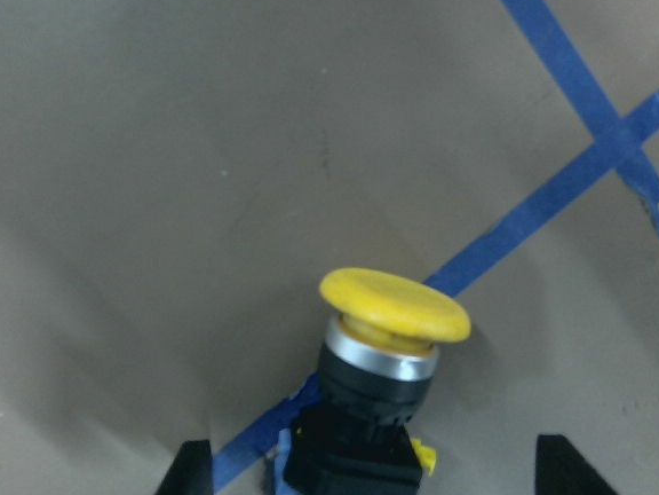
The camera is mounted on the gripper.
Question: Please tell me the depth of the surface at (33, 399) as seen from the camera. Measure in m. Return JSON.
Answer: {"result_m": 0.146}

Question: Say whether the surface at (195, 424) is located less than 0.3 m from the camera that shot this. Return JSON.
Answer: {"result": true}

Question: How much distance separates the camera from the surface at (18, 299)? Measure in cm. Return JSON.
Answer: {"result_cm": 14.2}

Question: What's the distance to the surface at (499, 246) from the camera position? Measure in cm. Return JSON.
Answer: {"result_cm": 15.8}

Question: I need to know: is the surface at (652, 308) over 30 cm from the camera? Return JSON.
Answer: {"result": false}

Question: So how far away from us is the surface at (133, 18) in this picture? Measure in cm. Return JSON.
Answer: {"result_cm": 13.7}

